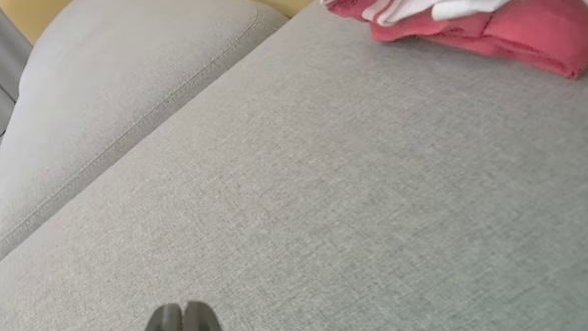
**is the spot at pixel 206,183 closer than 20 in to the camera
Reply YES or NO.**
YES.

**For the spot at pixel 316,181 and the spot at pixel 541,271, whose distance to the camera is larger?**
The spot at pixel 316,181.

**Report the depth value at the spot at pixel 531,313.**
About 6.2 in.

